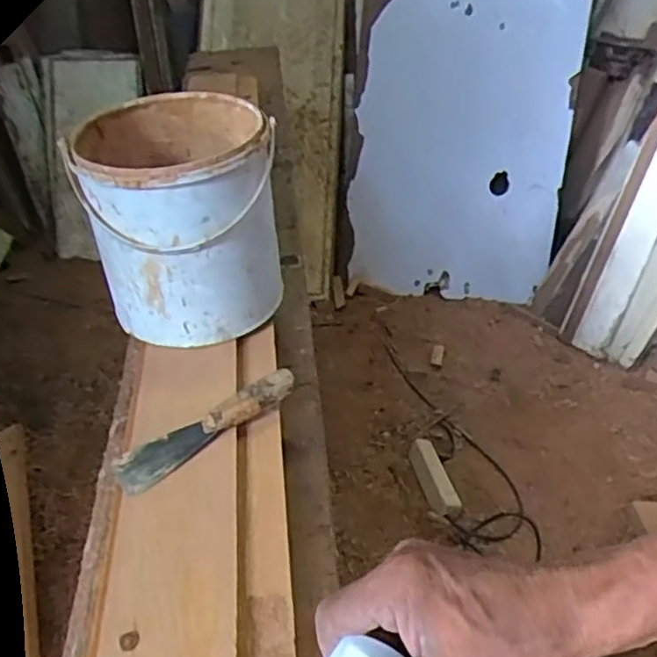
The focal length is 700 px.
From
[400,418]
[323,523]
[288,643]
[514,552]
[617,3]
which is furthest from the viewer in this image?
[617,3]

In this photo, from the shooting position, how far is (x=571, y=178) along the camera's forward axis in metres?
2.29

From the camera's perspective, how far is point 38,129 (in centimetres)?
214.8

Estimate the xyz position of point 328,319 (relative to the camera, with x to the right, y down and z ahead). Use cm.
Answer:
(-0.1, -2.7, 201.8)

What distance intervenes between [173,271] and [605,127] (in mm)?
2114

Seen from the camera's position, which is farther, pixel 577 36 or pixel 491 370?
pixel 577 36

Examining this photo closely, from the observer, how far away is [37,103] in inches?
81.99

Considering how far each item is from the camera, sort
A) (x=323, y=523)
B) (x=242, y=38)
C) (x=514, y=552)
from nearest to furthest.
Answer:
(x=323, y=523) → (x=514, y=552) → (x=242, y=38)

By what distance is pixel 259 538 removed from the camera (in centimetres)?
53.3

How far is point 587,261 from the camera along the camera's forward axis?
2012mm

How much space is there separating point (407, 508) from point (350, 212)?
3.331ft

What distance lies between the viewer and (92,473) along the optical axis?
1204 mm

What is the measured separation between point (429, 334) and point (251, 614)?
5.152 feet

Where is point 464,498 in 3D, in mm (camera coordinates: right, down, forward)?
(290, 363, 1491)

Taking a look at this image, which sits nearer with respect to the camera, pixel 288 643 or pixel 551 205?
pixel 288 643

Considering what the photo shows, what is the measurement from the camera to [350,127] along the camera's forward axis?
220.8 centimetres

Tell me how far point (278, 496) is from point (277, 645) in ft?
0.46

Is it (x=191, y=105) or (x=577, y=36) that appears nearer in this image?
(x=191, y=105)

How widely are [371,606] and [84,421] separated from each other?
48.61 inches

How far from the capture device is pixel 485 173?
217.9 cm

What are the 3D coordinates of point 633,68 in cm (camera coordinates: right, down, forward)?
(106.6, -90.7, 244.5)

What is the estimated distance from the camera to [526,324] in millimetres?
2103

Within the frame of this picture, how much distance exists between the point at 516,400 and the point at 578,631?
1.57 metres
